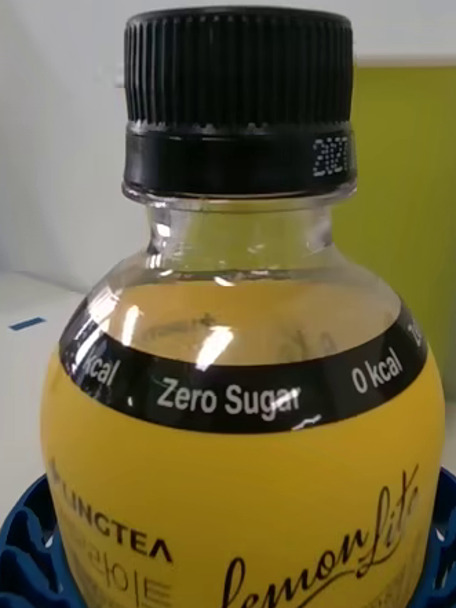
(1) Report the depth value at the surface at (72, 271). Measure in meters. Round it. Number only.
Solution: 0.72
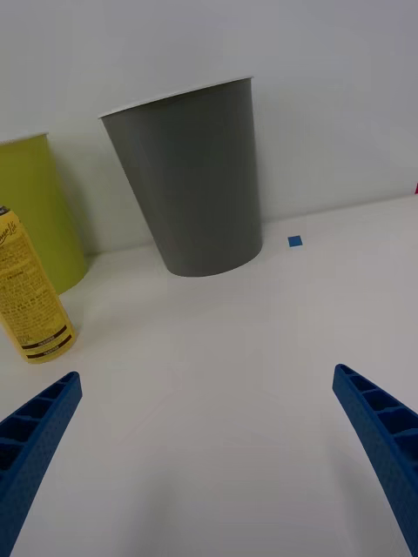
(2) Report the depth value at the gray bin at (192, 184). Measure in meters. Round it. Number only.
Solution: 0.42
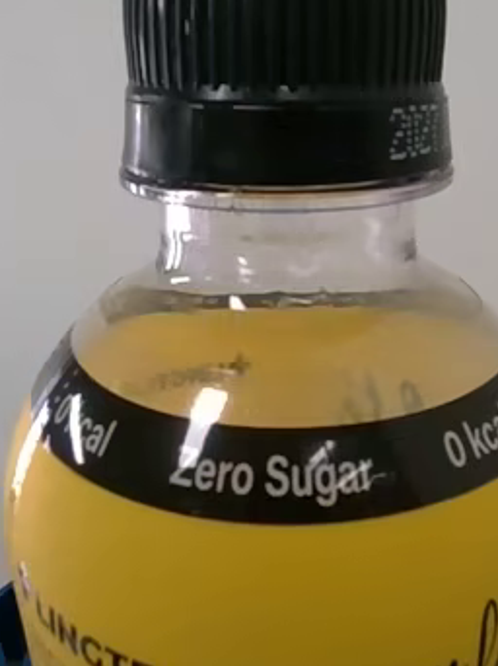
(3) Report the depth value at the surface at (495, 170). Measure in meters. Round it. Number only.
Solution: 0.22
